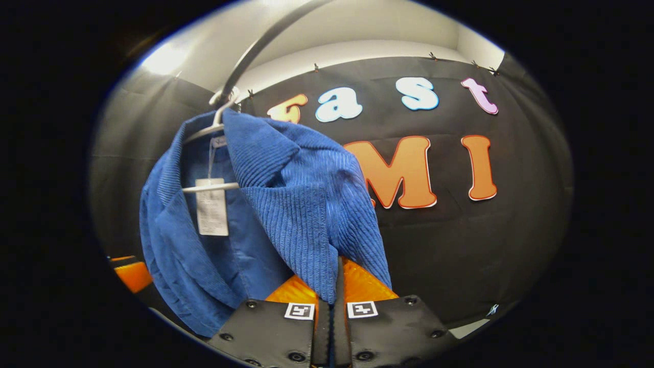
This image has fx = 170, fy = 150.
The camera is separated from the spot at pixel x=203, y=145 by 19.9 centimetres.
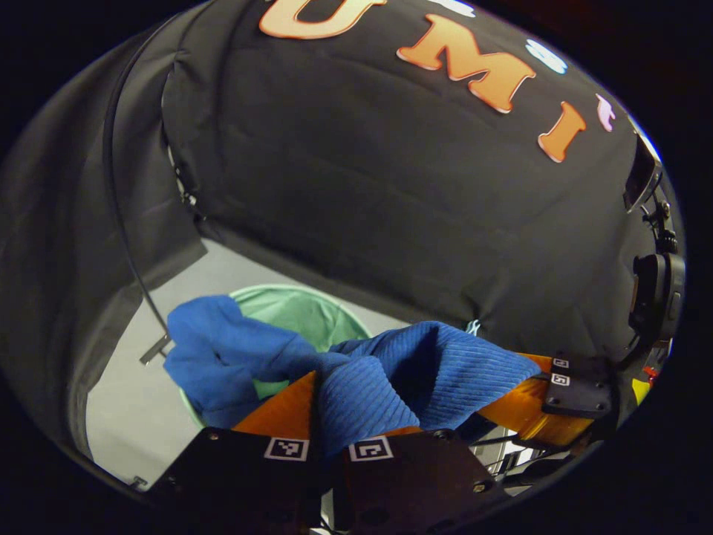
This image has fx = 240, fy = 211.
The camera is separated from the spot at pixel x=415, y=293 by 109.5 centimetres.
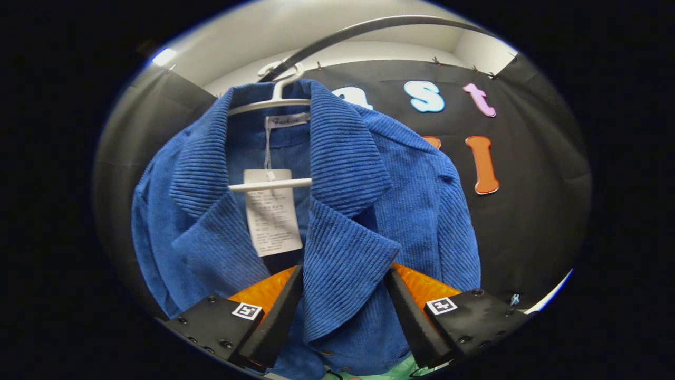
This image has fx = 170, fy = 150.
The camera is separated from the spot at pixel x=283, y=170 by 16.7 centimetres.
